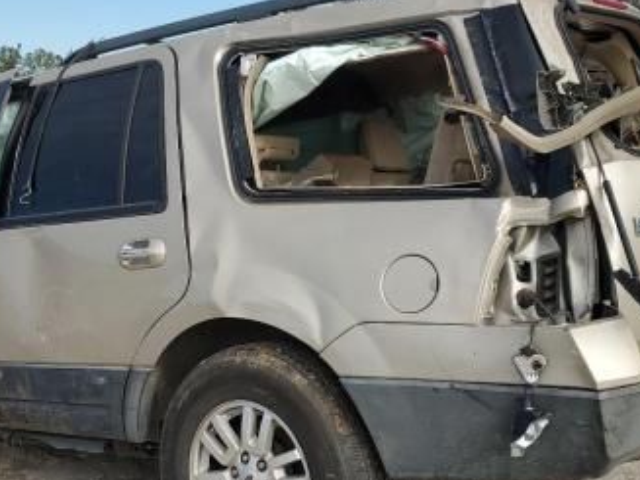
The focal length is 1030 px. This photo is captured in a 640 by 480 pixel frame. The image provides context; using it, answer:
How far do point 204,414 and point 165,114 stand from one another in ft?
3.66

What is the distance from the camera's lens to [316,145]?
4173mm

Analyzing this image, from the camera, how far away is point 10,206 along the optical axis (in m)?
4.29

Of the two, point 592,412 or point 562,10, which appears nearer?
point 592,412

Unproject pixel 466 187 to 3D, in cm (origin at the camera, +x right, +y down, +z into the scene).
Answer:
(44, -16, 312)

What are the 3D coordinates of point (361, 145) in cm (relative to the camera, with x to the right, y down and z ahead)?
(17, -39, 435)

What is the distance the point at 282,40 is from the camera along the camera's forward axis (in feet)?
11.8

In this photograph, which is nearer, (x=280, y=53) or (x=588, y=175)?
(x=588, y=175)

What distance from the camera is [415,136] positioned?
13.8 ft

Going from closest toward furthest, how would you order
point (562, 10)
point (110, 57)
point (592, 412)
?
point (592, 412) → point (562, 10) → point (110, 57)

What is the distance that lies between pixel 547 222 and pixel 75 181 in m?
1.92

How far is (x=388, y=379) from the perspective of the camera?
123 inches

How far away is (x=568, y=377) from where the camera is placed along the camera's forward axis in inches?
114

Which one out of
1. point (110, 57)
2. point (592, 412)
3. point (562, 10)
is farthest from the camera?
point (110, 57)

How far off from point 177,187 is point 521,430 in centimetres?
150

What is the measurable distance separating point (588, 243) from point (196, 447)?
1473 millimetres

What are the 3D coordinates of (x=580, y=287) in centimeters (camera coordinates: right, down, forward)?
(78, 14, 312)

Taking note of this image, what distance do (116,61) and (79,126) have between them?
0.31 meters

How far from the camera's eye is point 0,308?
4.24 metres

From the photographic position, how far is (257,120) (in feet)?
12.4

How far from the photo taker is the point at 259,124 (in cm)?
380

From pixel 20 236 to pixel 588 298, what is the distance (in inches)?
90.2
